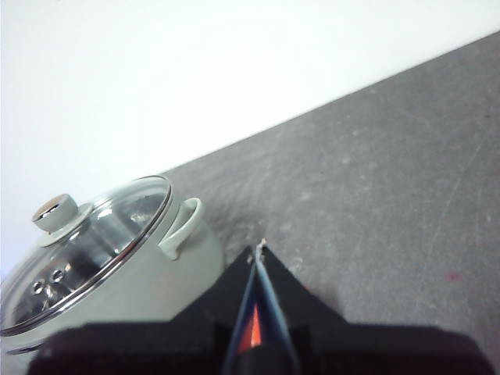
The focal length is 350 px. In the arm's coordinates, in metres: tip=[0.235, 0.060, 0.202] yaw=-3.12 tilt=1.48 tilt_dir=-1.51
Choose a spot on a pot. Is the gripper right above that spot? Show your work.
Pot: at (130, 255)
Going straight down, the gripper lands: below the picture
Gap right in the picture ≈ -0.159 m
Gap up in the picture ≈ 0.158 m
Picture right, in the arm's axes = (cos(yaw), sin(yaw)) = (cos(-3.12), sin(-3.12)) = (-1.000, -0.022)
Picture up, in the arm's axes = (-sin(yaw), cos(yaw)) = (0.022, -1.000)
Move = gap right · picture right + gap up · picture up = -0.159 · (-1.000, -0.022) + 0.158 · (0.022, -1.000) = (0.162, -0.155) m
Goal = tip + move = (0.235, 0.060) + (0.162, -0.155) = (0.397, -0.095) m
Length of the move = √(0.162² + (-0.155)²) = 0.224 m
Lined up (within 0.02 m)? 0.224 ≥ 0.02, so no
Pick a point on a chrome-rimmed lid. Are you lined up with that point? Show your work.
Chrome-rimmed lid: at (61, 269)
Going straight down, the gripper lands: below the picture
Gap right in the picture ≈ -0.329 m
Gap up in the picture ≈ 0.262 m
Picture right, in the arm's axes = (cos(yaw), sin(yaw)) = (cos(-3.12), sin(-3.12)) = (-1.000, -0.022)
Picture up, in the arm's axes = (-sin(yaw), cos(yaw)) = (0.022, -1.000)
Move = gap right · picture right + gap up · picture up = -0.329 · (-1.000, -0.022) + 0.262 · (0.022, -1.000) = (0.335, -0.255) m
Goal = tip + move = (0.235, 0.060) + (0.335, -0.255) = (0.570, -0.195) m
Length of the move = √(0.335² + (-0.255)²) = 0.421 m
Lined up (within 0.02 m)? 0.421 ≥ 0.02, so no
